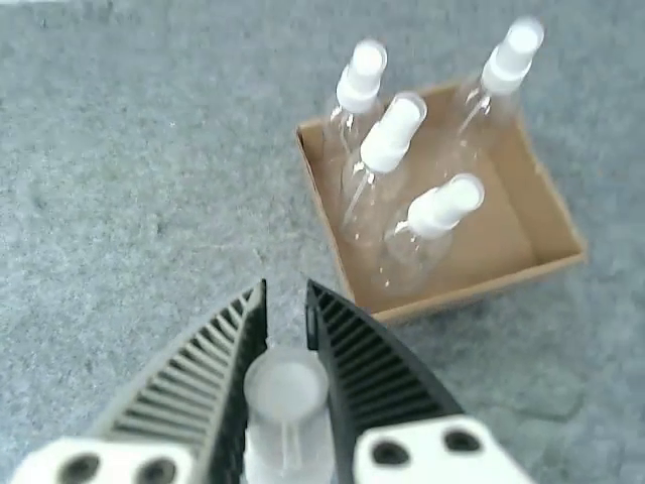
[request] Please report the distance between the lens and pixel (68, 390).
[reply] 32.2 cm.
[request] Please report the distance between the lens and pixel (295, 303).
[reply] 34.1 cm.
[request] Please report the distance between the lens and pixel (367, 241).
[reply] 35.6 cm.
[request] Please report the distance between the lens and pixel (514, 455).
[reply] 30.1 cm.
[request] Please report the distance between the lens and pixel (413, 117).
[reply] 22.8 cm.
